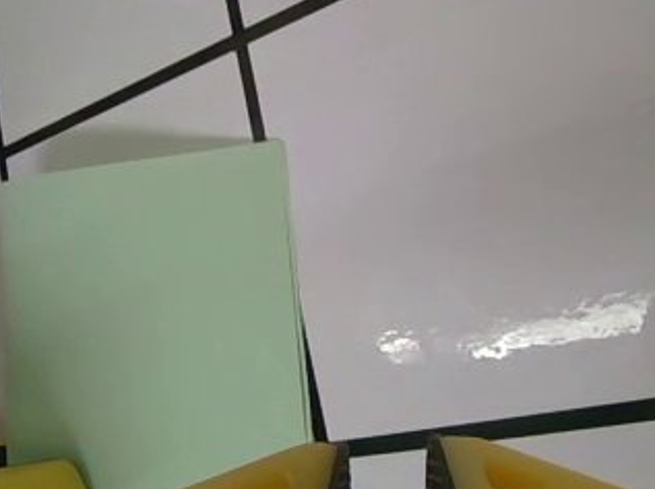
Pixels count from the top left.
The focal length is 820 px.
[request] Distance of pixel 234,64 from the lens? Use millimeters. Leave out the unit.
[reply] 201
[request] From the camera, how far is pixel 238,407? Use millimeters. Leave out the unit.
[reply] 201
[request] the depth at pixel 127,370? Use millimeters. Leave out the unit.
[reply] 214
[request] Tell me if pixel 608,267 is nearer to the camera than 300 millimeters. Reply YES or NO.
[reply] YES
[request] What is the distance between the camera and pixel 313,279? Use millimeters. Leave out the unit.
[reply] 189
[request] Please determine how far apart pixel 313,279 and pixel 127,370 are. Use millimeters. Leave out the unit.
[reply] 59
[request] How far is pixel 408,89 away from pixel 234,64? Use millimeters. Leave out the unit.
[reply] 50
